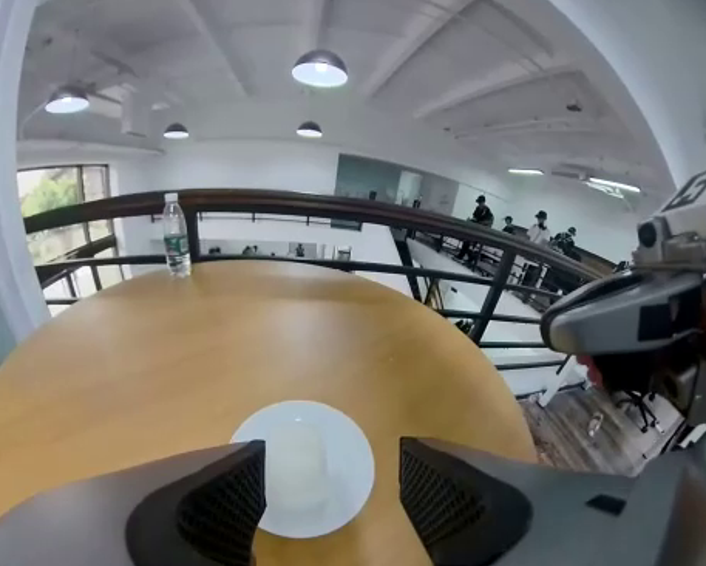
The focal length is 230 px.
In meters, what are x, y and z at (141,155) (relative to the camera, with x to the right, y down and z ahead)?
(-5.165, -3.520, 4.306)

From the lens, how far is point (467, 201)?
7.10 metres

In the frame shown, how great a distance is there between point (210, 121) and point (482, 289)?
24.685 feet

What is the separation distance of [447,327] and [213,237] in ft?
20.57

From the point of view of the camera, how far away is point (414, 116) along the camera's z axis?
5.80m

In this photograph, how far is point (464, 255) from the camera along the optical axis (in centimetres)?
539.8

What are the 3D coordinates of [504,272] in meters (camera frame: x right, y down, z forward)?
(0.722, -0.067, 1.036)

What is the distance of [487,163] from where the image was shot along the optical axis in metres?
6.65

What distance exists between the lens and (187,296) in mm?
468

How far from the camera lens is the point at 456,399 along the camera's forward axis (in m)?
0.31

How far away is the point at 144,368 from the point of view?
0.814 ft

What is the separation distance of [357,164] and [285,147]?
1989 mm

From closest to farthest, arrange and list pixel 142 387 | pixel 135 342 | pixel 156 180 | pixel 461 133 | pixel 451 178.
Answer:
pixel 142 387 → pixel 135 342 → pixel 156 180 → pixel 461 133 → pixel 451 178

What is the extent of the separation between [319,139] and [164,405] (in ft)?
22.68

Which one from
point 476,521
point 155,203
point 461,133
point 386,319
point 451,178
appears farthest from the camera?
point 451,178

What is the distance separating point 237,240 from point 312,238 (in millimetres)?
1971

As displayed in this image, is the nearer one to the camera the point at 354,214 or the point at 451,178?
the point at 354,214

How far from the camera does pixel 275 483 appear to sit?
15.9 centimetres

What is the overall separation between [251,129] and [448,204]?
5998 millimetres

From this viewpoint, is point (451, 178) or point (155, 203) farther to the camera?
point (451, 178)

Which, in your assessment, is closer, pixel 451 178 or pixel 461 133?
pixel 461 133

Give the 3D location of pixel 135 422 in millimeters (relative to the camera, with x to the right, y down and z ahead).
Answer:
(-255, 154, 171)

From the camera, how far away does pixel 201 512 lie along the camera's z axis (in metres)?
0.03
